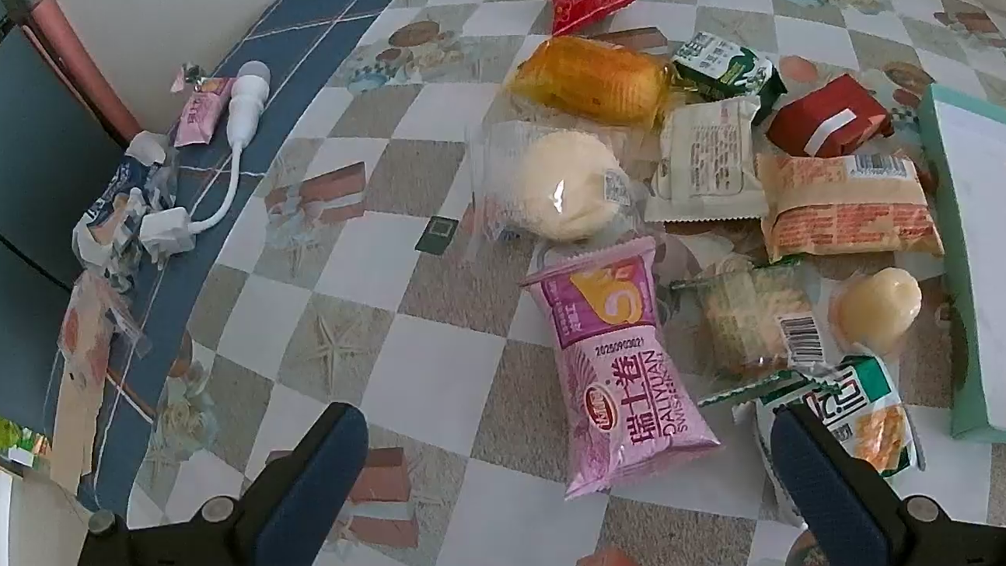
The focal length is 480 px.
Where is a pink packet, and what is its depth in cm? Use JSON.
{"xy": [635, 422], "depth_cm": 17.1}
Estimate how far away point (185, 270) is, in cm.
29.5
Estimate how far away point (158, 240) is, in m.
0.277
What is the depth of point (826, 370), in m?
0.173
